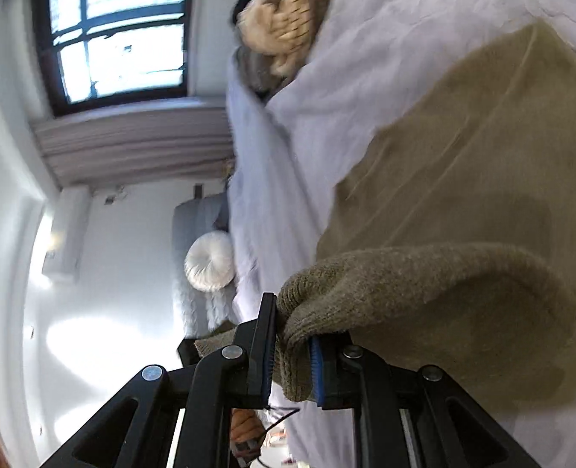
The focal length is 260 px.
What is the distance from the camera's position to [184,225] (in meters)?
1.99

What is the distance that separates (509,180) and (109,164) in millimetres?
2650

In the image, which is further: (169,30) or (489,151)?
(169,30)

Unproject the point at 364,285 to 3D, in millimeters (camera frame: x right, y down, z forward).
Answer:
(27, 19, 91)

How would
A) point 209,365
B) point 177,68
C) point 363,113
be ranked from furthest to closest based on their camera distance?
point 177,68 > point 363,113 > point 209,365

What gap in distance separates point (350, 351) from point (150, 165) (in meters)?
2.58

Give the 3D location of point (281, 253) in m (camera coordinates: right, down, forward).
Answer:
(-0.018, 0.053, 0.699)

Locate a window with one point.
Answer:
(122,29)

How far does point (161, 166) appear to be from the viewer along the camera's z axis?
225.2cm

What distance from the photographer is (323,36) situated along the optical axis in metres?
0.35

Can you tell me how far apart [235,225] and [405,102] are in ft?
4.90

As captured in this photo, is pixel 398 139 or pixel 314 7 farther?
pixel 314 7

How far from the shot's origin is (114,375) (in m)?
1.56

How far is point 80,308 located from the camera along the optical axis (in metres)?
1.70

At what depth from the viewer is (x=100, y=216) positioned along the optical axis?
6.893 feet

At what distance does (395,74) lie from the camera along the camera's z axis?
0.22m

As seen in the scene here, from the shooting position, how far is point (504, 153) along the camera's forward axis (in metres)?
0.12

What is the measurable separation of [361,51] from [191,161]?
7.636 ft

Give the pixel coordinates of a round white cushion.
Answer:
(209, 261)
